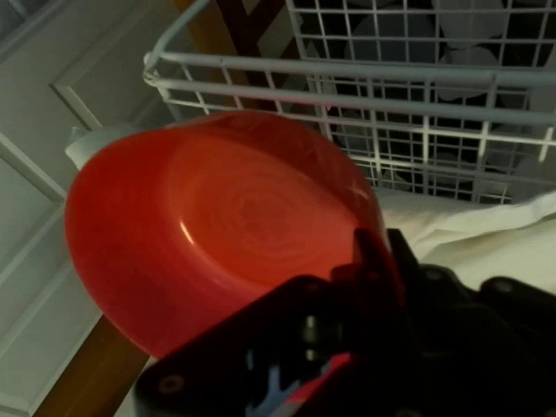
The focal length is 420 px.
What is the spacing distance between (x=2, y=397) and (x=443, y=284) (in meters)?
1.497

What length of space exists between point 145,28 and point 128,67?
146 millimetres

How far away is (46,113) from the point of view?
1.200 metres

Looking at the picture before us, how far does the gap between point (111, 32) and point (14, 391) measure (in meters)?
1.104

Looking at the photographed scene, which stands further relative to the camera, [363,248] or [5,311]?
[5,311]

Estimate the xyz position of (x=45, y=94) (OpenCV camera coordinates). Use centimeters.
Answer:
(-63.5, -31.3, 119.8)

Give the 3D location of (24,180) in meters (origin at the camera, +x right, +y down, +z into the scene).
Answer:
(-0.684, -0.074, 1.183)

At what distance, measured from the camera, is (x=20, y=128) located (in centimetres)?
116.1

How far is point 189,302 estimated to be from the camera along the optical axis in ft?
0.792

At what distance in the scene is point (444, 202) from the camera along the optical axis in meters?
0.226

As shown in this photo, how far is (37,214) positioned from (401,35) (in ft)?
3.771

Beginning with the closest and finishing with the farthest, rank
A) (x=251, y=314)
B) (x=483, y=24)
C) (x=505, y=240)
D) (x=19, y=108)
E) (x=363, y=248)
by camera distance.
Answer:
(x=251, y=314) → (x=363, y=248) → (x=505, y=240) → (x=483, y=24) → (x=19, y=108)

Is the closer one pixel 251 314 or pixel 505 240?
pixel 251 314

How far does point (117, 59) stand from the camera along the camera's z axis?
1320 millimetres

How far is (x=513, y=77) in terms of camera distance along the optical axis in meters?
0.171

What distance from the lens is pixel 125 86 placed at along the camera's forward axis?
135.3 centimetres

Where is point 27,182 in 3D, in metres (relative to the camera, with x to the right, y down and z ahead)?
(-0.679, -0.070, 1.191)

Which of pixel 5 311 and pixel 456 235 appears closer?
pixel 456 235

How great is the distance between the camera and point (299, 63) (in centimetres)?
21.0

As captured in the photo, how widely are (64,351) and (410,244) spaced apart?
1435mm

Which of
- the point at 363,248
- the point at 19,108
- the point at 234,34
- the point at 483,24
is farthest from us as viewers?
the point at 19,108

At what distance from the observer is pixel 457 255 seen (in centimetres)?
22.6

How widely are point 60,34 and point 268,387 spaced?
137.8 cm
